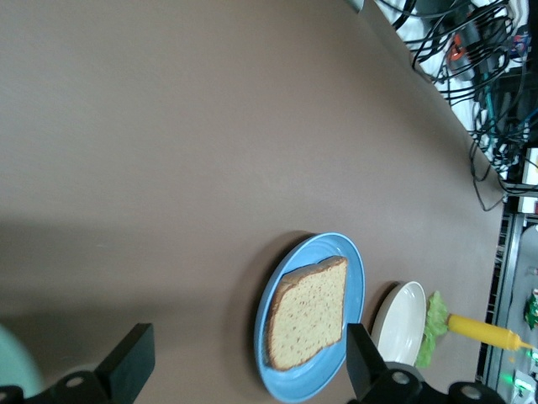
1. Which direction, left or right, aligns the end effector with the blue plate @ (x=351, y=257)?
The blue plate @ (x=351, y=257)? right.
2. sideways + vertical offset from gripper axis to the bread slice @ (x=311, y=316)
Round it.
You'd move 6 cm right and 8 cm down.
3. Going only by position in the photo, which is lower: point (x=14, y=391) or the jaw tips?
In the photo, point (x=14, y=391) appears lower than the jaw tips.
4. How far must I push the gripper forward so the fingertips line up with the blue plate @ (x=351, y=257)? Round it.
27 cm.
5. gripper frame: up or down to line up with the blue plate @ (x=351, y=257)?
It's down.
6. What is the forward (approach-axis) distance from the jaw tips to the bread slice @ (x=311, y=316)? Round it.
About 20 cm.
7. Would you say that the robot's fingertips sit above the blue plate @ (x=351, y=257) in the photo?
No.
